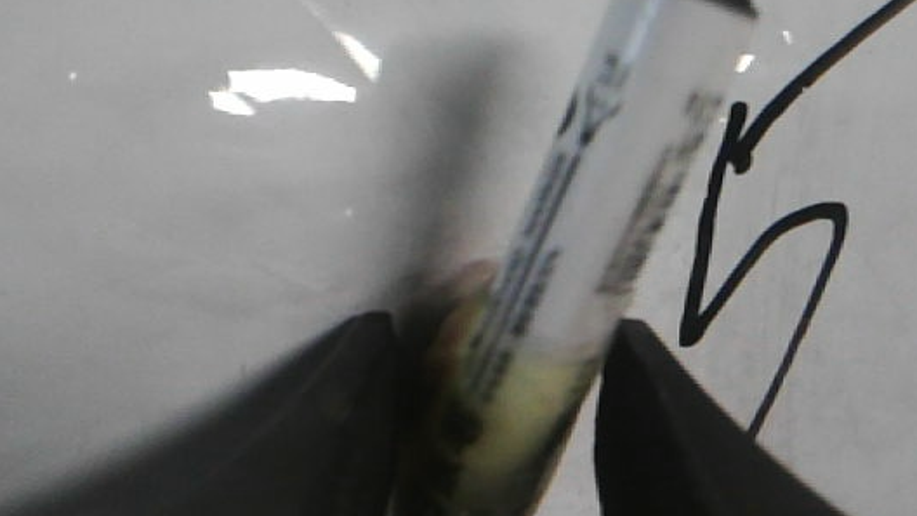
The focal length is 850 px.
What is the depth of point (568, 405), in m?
0.10
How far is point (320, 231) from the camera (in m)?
0.11
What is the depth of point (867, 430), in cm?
18.0
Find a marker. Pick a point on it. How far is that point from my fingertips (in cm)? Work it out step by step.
Where the fingertips would meet: pixel (494, 379), depth: about 11.6 cm
Marker: pixel (514, 360), depth: about 10.0 cm
Ahead = object depth - fingertip depth = 10.0 - 11.6 = -1.6 cm
Right of the fingertips: about 0.2 cm
Down from the fingertips: about -0.7 cm
Straight-line distance = sqrt(ahead^2 + right^2 + down^2) = sqrt((-1.6)^2 + 0.2^2 + (-0.7)^2) = 1.8 cm
